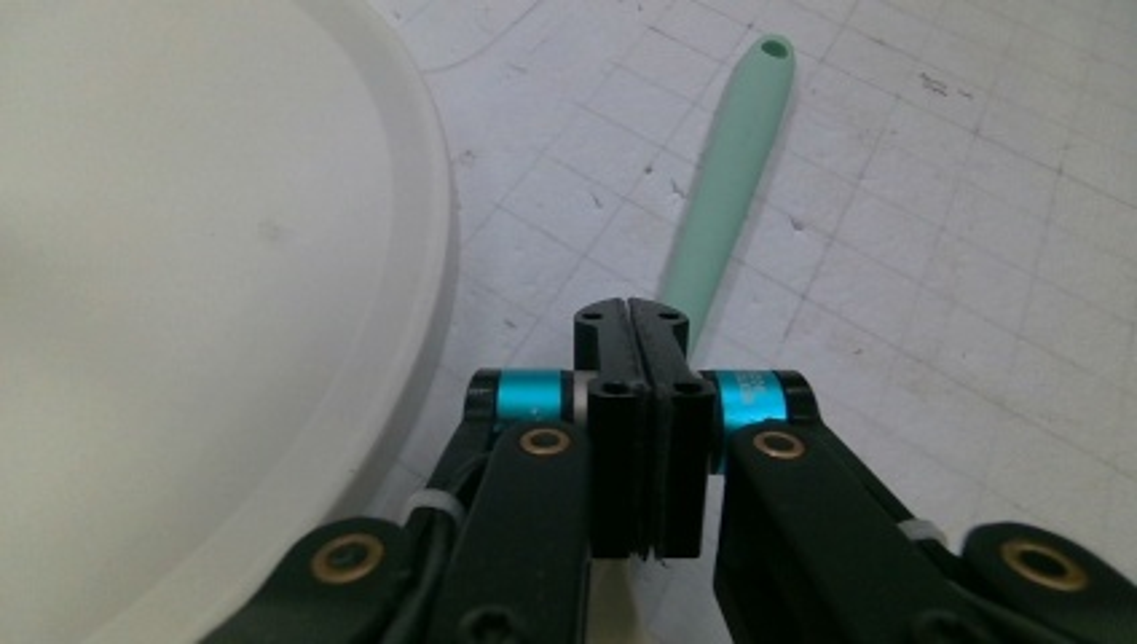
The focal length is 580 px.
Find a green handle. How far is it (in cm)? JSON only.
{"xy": [725, 189], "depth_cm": 14.1}
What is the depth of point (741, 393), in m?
0.081
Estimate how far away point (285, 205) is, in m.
0.119
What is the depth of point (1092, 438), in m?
0.123
